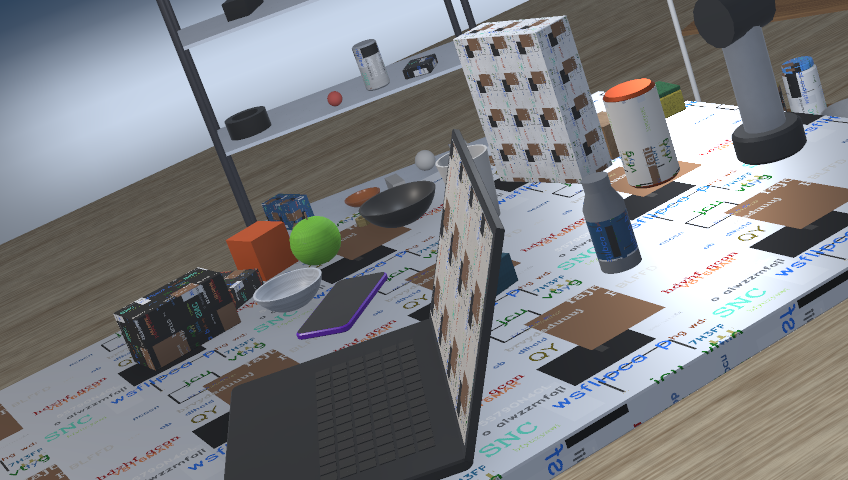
### i need the depth for the cube @ x=262, y=248
In feet, please. Answer in JSON.
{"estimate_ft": 6.6}

### What is the distance between the camera and the bowl @ x=289, y=290 (feet)? Answer in JSON.
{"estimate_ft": 6.3}

### What's the z-distance of the box @ x=533, y=100 from the camera (feet)? Answer in JSON.
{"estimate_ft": 6.4}

### Distance between the point at x=191, y=319 and the box @ x=533, y=100 please
In feet, please. Answer in JSON.
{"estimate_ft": 1.7}

### how far away is the point at x=169, y=341 from the camera in this shot
In feet, please. Answer in JSON.
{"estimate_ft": 6.1}

### Relative to the camera, is the phone @ x=342, y=306 nearer than the point at x=155, y=280? Answer in JSON.
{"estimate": true}

### Quick one: depth of the point at x=395, y=407 (feet)? Answer in JSON.
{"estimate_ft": 4.9}

### How far from the camera would you say the point at x=595, y=146 is (feet)? Answer in JSON.
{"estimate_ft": 6.4}

